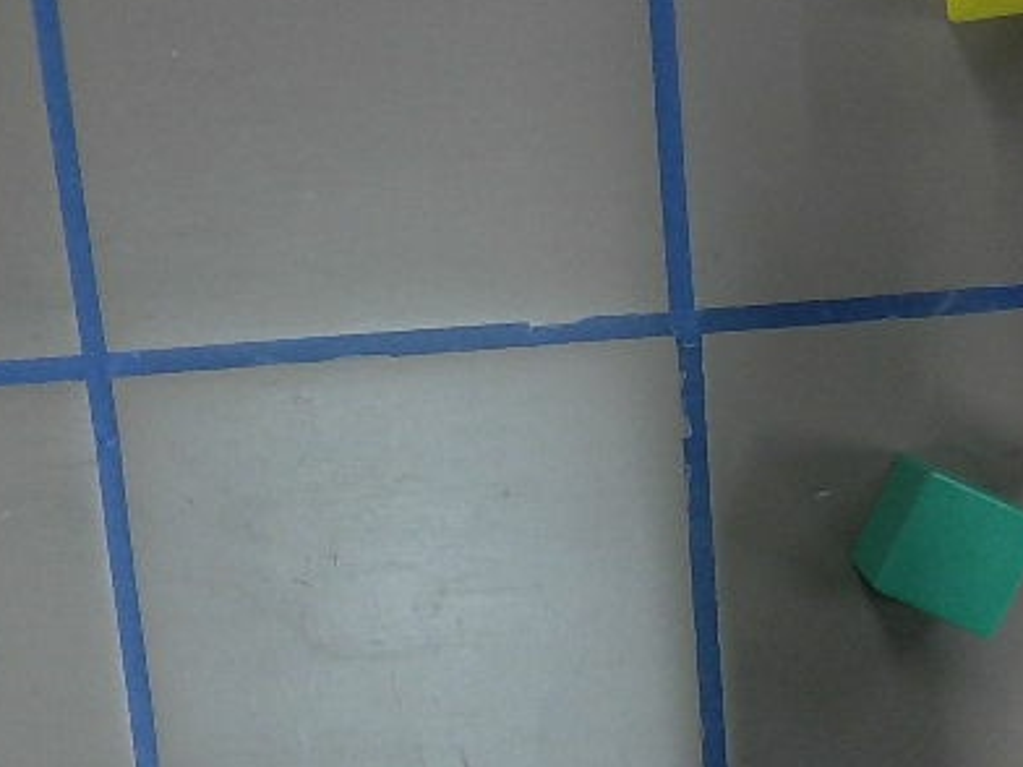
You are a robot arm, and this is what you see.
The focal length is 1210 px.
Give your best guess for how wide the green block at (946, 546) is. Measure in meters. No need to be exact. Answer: It measures about 0.06 m.
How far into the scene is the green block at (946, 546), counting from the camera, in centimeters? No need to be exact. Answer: Close to 45 cm.
